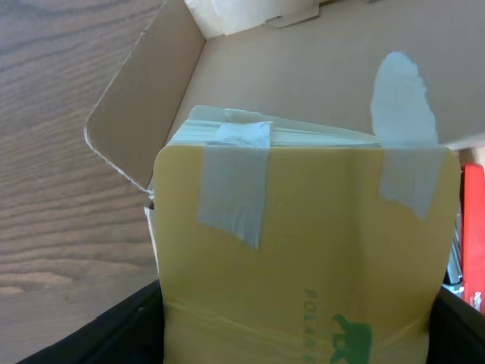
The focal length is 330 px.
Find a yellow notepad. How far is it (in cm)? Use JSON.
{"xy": [320, 297], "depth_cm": 7.5}
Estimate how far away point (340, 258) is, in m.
0.073
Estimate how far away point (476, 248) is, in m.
0.175
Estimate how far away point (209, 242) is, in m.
0.076
